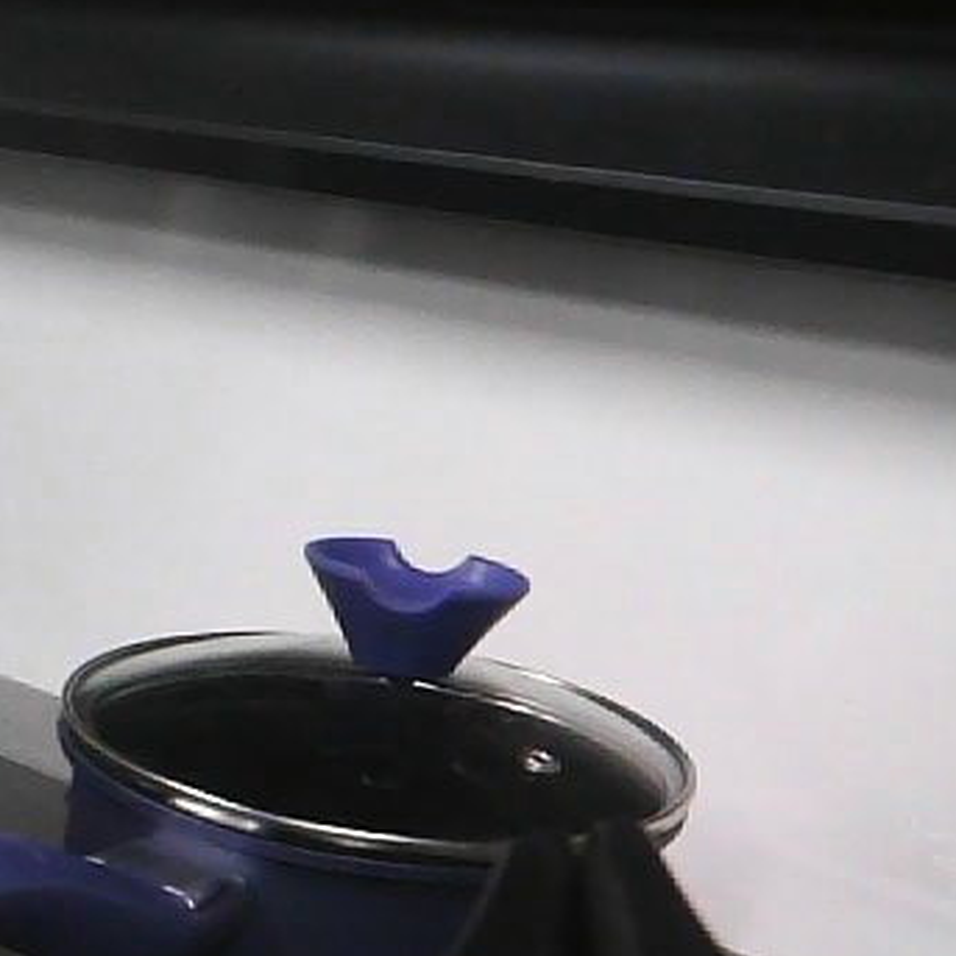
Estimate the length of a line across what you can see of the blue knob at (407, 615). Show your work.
Physical size ≈ 3.1 cm
Edges: (396, 676), (417, 569)
Size in pixels = √((417 − 396)² + (676 − 569)²) = 109 px
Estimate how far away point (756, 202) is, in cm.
53.3
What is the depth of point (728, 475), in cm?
61.9
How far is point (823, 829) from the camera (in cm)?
61.4
